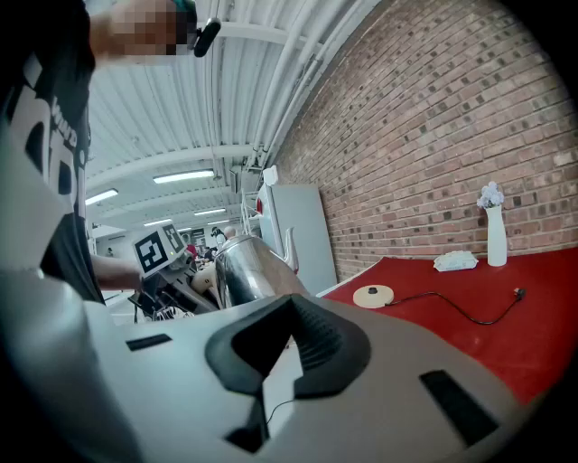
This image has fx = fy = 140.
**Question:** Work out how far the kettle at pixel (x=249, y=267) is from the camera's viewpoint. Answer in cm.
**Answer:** 19.7 cm.

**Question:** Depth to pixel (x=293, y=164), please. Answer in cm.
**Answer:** 185.5 cm.

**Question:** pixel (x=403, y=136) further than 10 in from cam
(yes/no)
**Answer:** Yes.

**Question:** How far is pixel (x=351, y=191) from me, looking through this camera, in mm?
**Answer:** 1040 mm.

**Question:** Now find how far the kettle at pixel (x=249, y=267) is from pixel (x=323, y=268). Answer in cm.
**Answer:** 117.6 cm.

